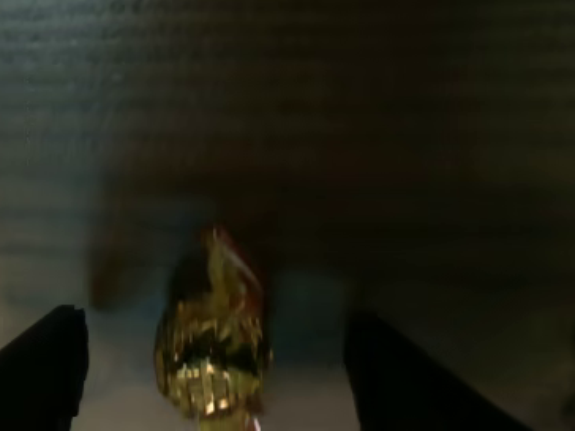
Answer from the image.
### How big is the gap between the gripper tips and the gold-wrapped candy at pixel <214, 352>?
about 15 mm

